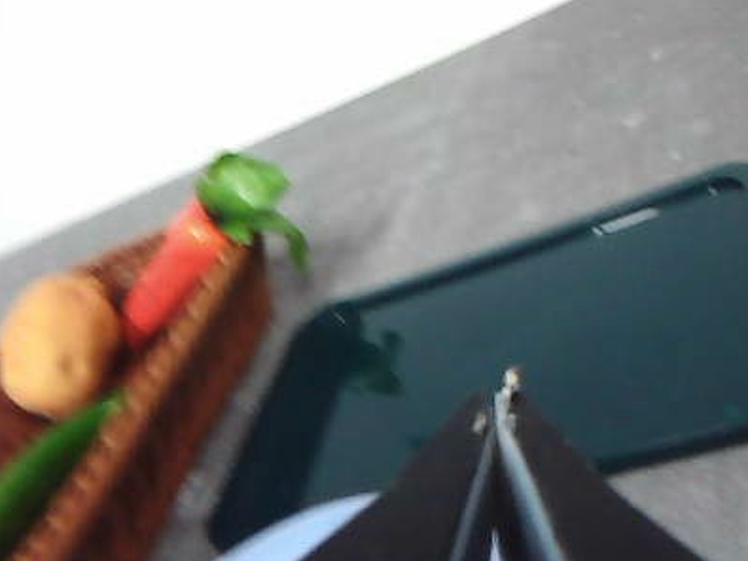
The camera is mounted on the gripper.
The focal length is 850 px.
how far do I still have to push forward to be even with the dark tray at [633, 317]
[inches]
approximately 8.6 in
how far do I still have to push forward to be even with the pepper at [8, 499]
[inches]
approximately 9.5 in
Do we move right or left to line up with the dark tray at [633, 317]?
right
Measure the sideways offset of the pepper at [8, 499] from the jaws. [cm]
23.8 cm to the left
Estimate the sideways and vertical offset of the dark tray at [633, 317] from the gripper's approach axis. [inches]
2.2 in to the right, then 3.3 in down
